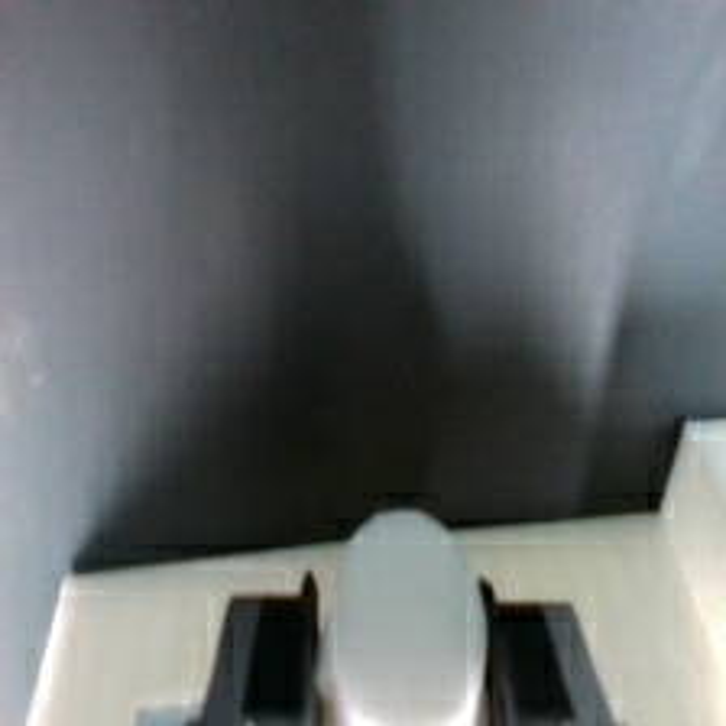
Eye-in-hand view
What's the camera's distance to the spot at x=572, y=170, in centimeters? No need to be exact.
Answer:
approximately 8 cm
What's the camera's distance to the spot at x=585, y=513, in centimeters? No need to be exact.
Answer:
approximately 11 cm
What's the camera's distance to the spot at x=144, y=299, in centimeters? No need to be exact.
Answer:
approximately 8 cm
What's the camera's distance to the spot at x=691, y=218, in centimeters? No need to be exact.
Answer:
approximately 8 cm
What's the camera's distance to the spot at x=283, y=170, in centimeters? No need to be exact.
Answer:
approximately 7 cm
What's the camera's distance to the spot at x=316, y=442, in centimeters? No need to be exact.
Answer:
approximately 9 cm
